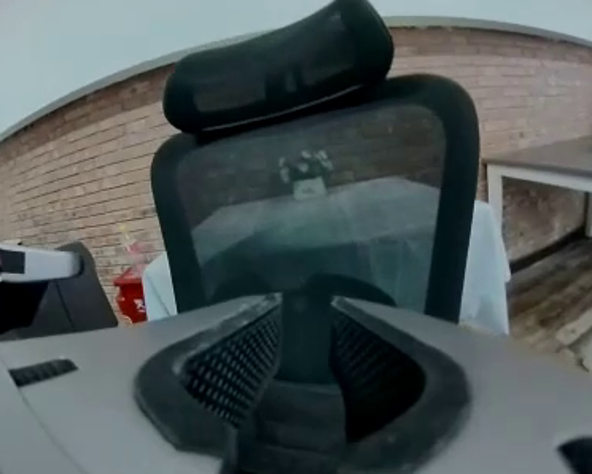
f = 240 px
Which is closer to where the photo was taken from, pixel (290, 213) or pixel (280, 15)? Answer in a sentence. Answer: Pixel (290, 213) is closer.
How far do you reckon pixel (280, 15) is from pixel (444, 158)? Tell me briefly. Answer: About 86.3 centimeters.
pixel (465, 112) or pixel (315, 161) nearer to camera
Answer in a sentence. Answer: I'd say pixel (465, 112).
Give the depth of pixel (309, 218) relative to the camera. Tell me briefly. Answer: Close to 32.6 centimeters.
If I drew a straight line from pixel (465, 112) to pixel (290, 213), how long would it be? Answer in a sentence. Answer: They're about 25.7 centimeters apart.
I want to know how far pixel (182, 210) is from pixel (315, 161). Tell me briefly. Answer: approx 23.8 centimeters
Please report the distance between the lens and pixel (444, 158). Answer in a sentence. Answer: It's 23.7 centimeters away.
